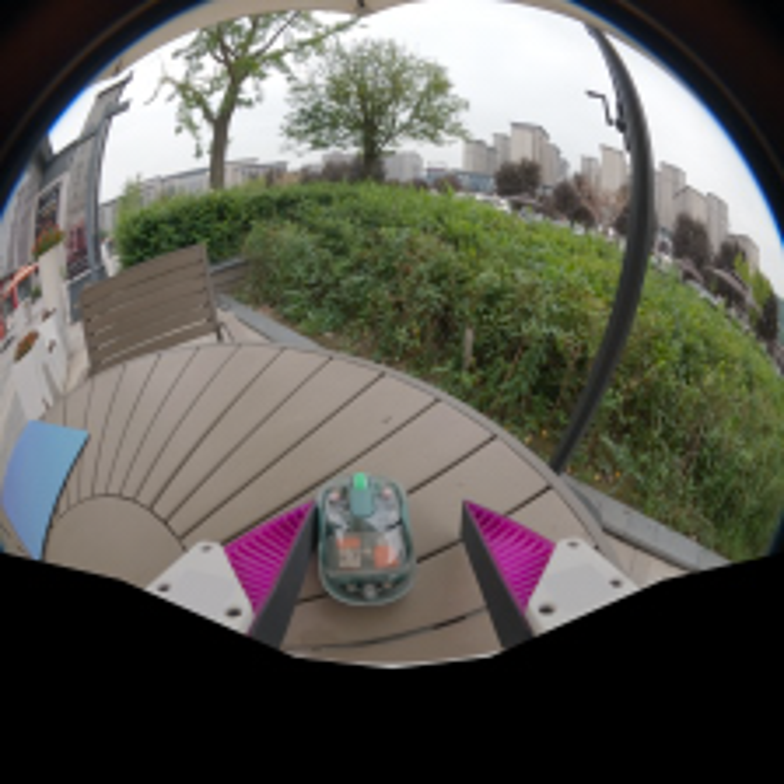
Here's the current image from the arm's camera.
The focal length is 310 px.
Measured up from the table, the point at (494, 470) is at 0 centimeters.
